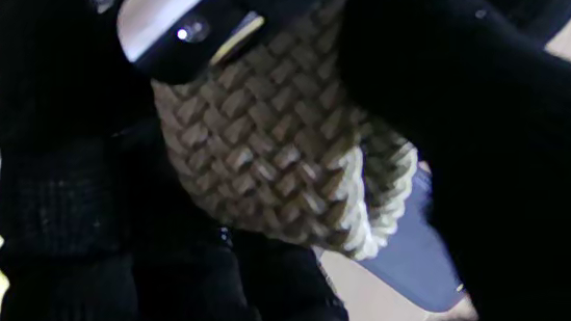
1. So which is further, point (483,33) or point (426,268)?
point (426,268)
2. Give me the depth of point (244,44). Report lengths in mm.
72
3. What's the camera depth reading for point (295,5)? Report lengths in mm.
68
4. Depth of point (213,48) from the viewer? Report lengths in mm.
71
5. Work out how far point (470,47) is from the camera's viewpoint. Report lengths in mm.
73
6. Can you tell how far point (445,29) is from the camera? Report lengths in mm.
75
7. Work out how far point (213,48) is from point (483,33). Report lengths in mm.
33
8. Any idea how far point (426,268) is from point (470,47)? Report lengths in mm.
354
